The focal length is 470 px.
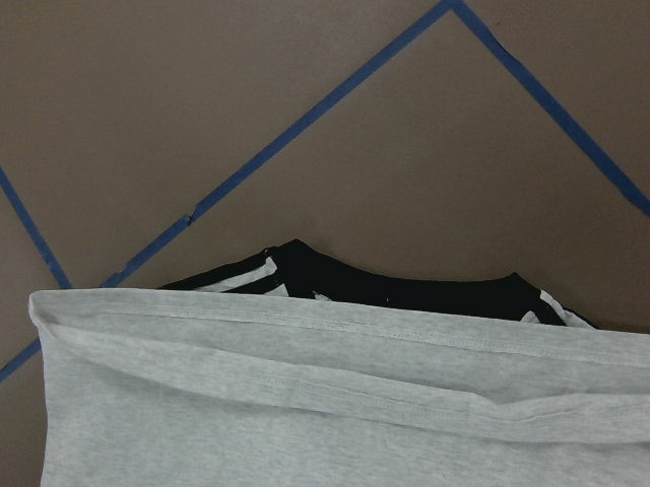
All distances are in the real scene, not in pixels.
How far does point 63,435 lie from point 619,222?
1.485 ft

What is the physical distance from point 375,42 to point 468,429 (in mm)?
291

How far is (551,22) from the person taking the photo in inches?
13.14

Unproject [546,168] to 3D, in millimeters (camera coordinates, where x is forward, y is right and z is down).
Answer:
(325, 153, -51)

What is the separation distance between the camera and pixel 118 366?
0.381 metres

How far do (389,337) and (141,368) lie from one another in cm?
20.0

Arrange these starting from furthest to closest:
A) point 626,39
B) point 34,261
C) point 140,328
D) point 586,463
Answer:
point 34,261, point 140,328, point 626,39, point 586,463

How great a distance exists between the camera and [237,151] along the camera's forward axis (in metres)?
0.380

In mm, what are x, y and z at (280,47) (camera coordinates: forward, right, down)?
(380, -37, -158)

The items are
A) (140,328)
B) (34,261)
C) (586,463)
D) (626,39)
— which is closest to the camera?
(586,463)

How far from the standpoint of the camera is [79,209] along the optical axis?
40.8cm

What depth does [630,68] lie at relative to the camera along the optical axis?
1.046ft

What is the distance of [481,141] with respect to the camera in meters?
0.337

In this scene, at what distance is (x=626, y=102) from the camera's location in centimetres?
31.7

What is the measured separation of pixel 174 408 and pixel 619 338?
31.9 cm

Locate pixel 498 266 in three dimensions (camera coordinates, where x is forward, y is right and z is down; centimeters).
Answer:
(32.6, 11.9, 1.7)

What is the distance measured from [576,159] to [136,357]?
36.1 centimetres

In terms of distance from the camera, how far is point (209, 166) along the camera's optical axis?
15.11 inches

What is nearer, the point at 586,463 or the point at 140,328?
the point at 586,463

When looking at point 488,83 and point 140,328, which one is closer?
point 488,83

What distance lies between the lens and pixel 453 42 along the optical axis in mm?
348

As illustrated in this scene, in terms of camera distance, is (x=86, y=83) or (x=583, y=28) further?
(x=86, y=83)

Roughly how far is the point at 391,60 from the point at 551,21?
11.5cm
